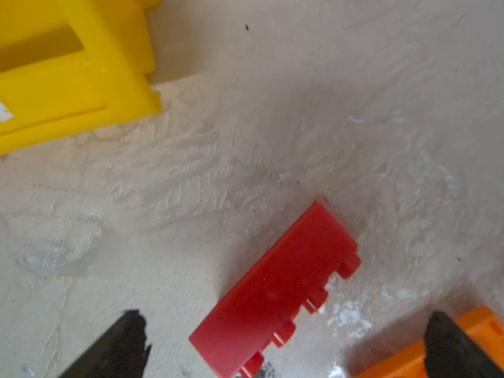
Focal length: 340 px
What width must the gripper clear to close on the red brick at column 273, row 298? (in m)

0.022 metres

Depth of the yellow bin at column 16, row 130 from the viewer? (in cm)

12.7 centimetres

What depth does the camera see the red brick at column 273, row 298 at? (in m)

0.117 metres

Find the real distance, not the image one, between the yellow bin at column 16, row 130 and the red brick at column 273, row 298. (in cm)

11.1 centimetres

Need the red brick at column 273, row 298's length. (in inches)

2.6 inches

